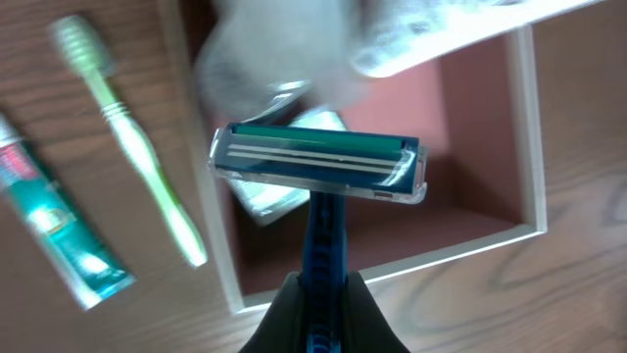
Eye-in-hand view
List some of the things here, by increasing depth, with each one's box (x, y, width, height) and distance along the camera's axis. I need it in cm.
green toothbrush: [52, 16, 155, 251]; 20.6 cm
teal toothpaste tube: [0, 114, 135, 196]; 22.7 cm
white open box: [162, 2, 385, 311]; 23.4 cm

